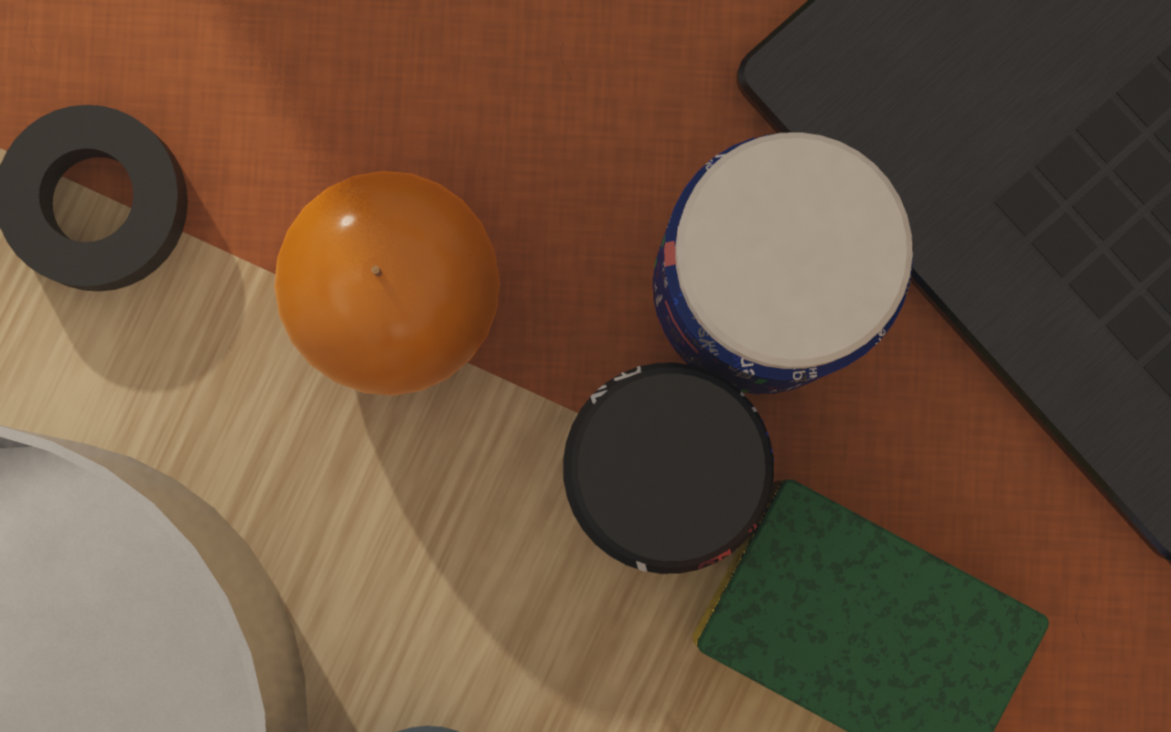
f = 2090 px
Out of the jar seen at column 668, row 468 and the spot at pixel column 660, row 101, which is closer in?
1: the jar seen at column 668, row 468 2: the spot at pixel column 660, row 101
1
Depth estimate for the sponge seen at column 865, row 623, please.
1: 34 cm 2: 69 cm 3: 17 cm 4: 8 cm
2
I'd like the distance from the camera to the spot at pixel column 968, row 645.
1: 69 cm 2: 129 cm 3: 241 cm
1
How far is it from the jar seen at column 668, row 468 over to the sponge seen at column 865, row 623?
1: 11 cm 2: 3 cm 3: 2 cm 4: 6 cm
1
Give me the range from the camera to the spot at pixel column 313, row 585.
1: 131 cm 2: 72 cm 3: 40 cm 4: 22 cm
2
